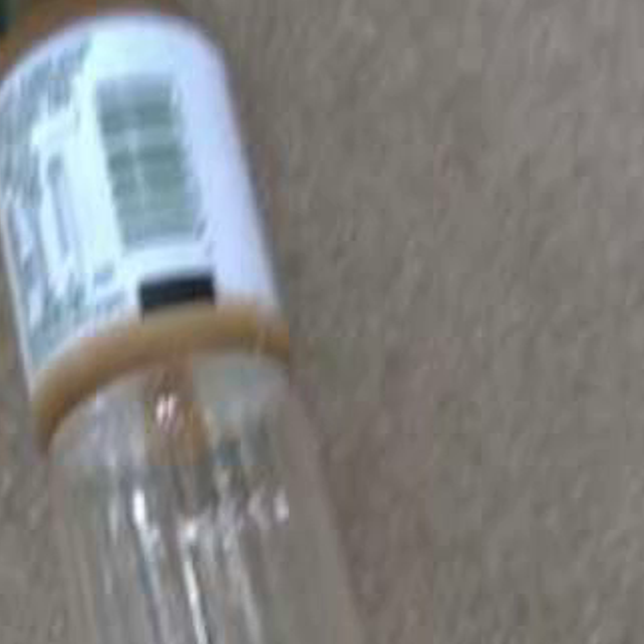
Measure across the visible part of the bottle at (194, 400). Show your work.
Physical span ≈ 4.6 cm
Edge pixels: (37, 429), (294, 382)
Span in pixels = sqrt((294 - 37)^2 + (429 - 382)^2) = 261 px
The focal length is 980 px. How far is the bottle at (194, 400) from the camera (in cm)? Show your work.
Depth = focal length * physical span / span in pixels = 980 * 4.6 / 261 = 17.3 cm
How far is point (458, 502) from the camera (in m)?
0.215
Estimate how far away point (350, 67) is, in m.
0.236
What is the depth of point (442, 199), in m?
0.229
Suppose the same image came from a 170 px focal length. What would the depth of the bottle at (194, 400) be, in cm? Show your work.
Depth = focal length * physical span / span in pixels = 170 * 4.6 / 261 = 3.0 cm
